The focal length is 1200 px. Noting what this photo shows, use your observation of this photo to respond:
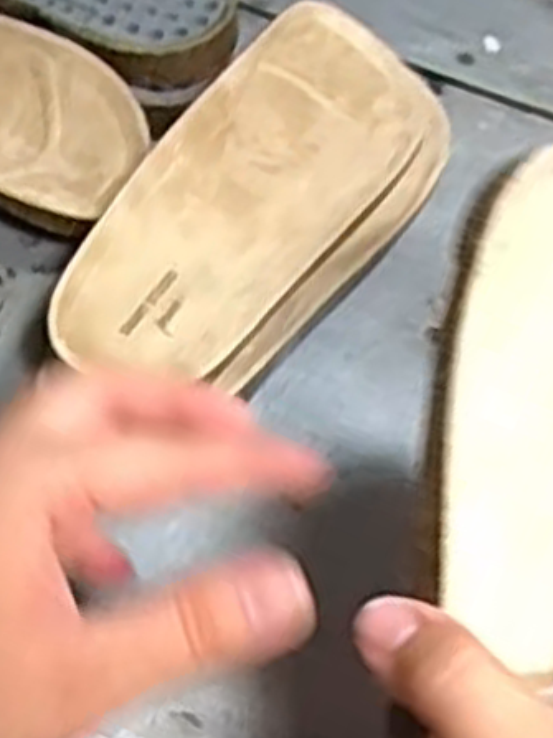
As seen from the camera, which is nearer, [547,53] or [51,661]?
[51,661]

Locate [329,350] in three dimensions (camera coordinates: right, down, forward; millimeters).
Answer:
(24, -8, 559)

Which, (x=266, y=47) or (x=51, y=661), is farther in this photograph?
(x=266, y=47)

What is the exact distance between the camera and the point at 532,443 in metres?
0.372

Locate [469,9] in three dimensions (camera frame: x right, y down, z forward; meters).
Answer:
(0.106, -0.200, 0.695)

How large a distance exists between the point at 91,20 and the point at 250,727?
1.160ft

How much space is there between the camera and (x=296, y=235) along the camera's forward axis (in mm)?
537

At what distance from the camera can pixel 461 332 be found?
340 mm

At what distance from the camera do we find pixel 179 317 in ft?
1.647

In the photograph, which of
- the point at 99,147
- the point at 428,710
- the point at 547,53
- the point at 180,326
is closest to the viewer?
the point at 428,710

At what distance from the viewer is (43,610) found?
31.4 cm

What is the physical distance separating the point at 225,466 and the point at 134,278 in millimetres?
161

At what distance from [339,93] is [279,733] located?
12.47 inches

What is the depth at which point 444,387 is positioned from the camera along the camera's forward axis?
337mm

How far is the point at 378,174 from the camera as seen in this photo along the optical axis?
564 millimetres

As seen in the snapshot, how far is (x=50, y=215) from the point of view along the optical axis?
0.551m

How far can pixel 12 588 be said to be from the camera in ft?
1.013

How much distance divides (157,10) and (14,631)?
15.16 inches

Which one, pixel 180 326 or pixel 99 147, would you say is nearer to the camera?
pixel 180 326

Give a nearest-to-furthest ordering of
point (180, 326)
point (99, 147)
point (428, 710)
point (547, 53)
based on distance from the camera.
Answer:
point (428, 710) → point (180, 326) → point (99, 147) → point (547, 53)

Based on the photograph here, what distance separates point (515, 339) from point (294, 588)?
0.103 metres

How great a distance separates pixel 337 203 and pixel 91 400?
0.213 m

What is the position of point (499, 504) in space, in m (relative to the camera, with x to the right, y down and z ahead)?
(0.065, 0.040, 0.356)
